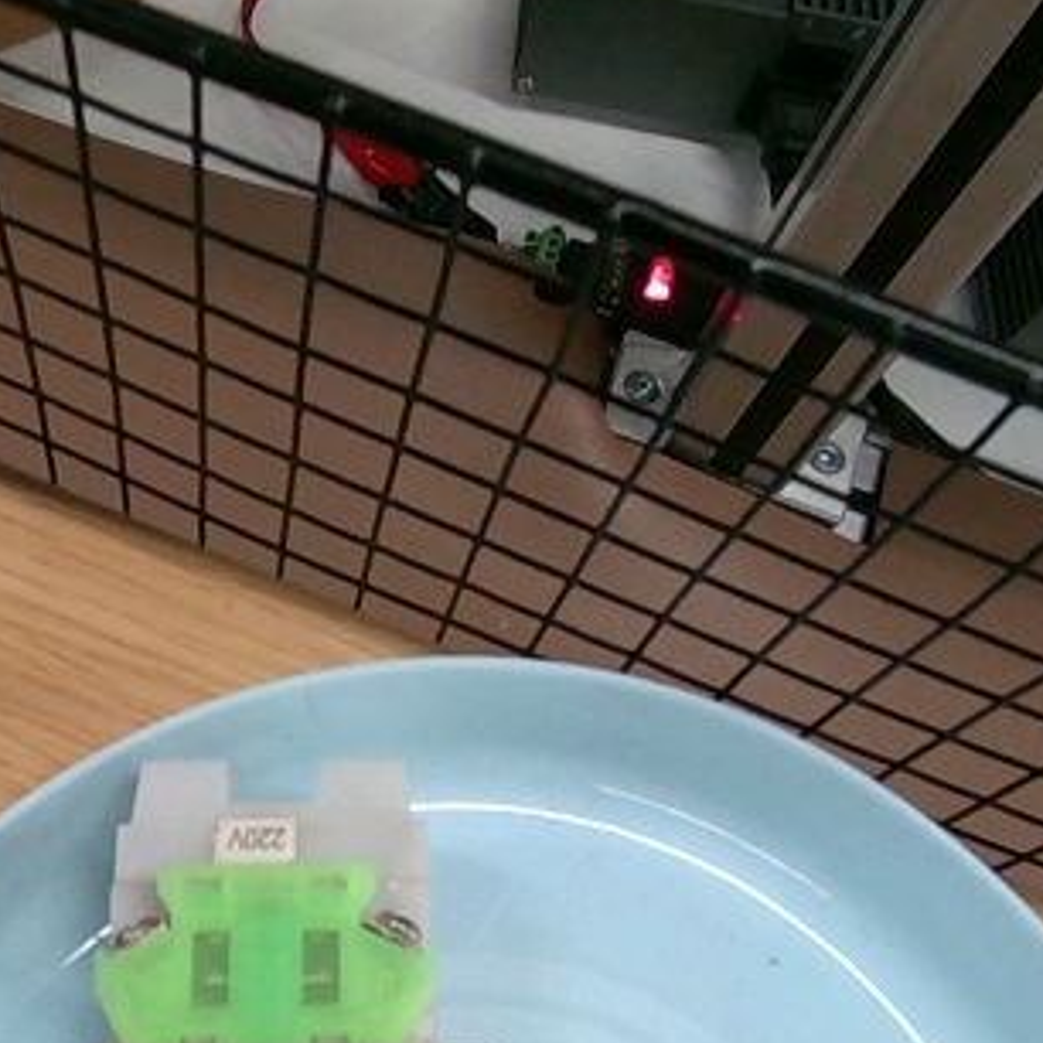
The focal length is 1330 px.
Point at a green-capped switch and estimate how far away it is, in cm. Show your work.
Pixel: (267, 962)
Edge pixels: (103, 959), (423, 954)
Size in the image = sqrt((423 - 103)^2 + (959 - 954)^2) = 320 px
True size ≈ 3.4 cm
Distance from the camera = focal length * true size / size in the image = 1330 * 3.4 / 320 = 14.1 cm
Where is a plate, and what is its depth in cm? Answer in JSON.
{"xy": [761, 1003], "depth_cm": 17.7}
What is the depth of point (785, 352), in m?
0.337
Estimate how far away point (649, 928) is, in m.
0.178
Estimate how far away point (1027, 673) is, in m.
0.387
